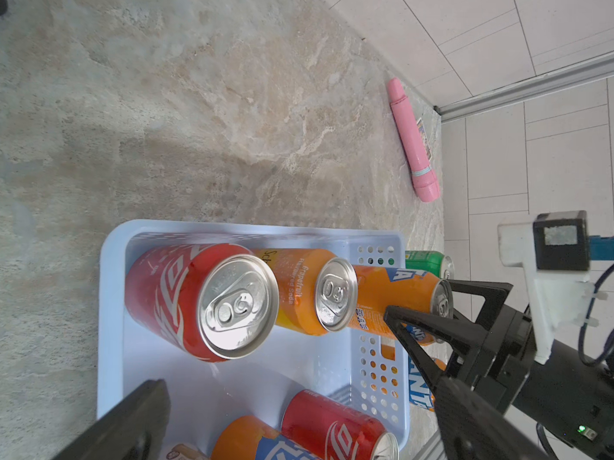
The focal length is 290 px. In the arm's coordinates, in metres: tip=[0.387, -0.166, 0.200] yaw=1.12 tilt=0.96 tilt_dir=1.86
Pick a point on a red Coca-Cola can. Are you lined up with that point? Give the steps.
Red Coca-Cola can: pixel (201, 292)
Where the gripper would land, going straight down: (192, 344)
Error right in the picture ≈ -0.001 m
Error up in the picture ≈ 0.024 m
Picture right, in the arm's axes = (cos(yaw), sin(yaw)) = (cos(1.12), sin(1.12)) = (0.436, 0.900)
Picture up, in the arm's axes = (-sin(yaw), cos(yaw)) = (-0.900, 0.436)
Move = error right × picture right + error up × picture up = -0.001 × (0.436, 0.900) + 0.024 × (-0.900, 0.436) = (-0.022, 0.010) m
New position = tip + move = (0.387, -0.166) + (-0.022, 0.010) = (0.365, -0.156) m
Length of the move = √((-0.022)² + 0.010²) = 0.024 m
Lined up (within 0.02 m)? 0.024 ≥ 0.02, so no
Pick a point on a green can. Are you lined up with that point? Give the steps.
Green can: pixel (432, 261)
Where the gripper would land, going straight down: (192, 344)
Error right in the picture ≈ 0.335 m
Error up in the picture ≈ 0.038 m
Picture right, in the arm's axes = (cos(yaw), sin(yaw)) = (cos(1.12), sin(1.12)) = (0.436, 0.900)
Picture up, in the arm's axes = (-sin(yaw), cos(yaw)) = (-0.900, 0.436)
Move = error right × picture right + error up × picture up = 0.335 × (0.436, 0.900) + 0.038 × (-0.900, 0.436) = (0.112, 0.318) m
New position = tip + move = (0.387, -0.166) + (0.112, 0.318) = (0.499, 0.152) m
Length of the move = √(0.112² + 0.318²) = 0.337 m
Lined up (within 0.02 m)? 0.337 ≥ 0.02, so no
